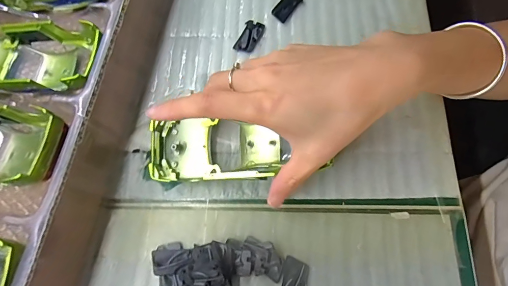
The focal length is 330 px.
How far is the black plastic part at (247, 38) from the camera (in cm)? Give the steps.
Edge pixels: (258, 21), (242, 52)
Actual size ≈ 3.1 cm
Size in the image = sqrt((258 - 242)^2 + (52 - 21)^2) = 35 px
Distance from the camera = focal length * actual size / size in the image = 330 * 3.1 / 35 = 29.2 cm
